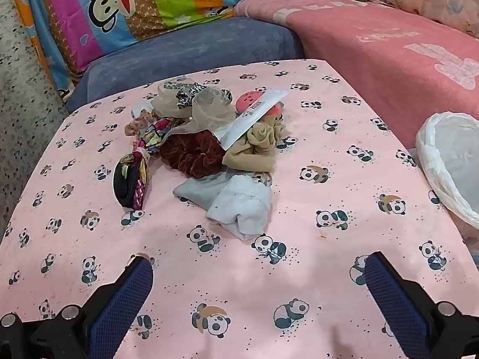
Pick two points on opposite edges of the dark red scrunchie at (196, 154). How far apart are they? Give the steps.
True size ≈ 5.7 cm
Edges: (189, 133), (195, 178)
Size in pixels = sqrt((195 - 189)^2 + (178 - 133)^2) = 45 px
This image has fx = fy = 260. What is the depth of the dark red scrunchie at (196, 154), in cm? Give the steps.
Distance from the camera = focal length * true size / size in pixels = 260 * 5.7 / 45 = 32.9 cm
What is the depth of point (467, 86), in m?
0.389
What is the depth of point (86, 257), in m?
0.261
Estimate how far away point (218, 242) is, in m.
0.268
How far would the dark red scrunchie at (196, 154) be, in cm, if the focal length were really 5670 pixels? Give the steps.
Distance from the camera = focal length * true size / size in pixels = 5670 * 5.7 / 45 = 718.2 cm
